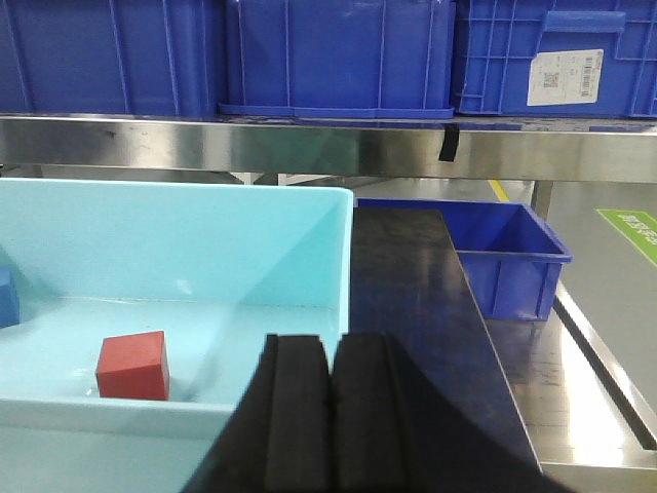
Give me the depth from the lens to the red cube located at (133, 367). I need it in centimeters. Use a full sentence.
Relative to the camera, the red cube located at (133, 367) sits at a depth of 27.7 cm.

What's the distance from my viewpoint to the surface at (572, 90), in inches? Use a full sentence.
The estimated depth of the surface at (572, 90) from the camera is 28.8 in.

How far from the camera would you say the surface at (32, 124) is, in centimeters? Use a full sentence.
From the viewpoint of this photo, the surface at (32, 124) is 60.9 cm away.

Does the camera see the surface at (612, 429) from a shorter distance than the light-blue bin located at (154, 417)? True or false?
False.

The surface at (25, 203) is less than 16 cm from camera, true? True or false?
False.

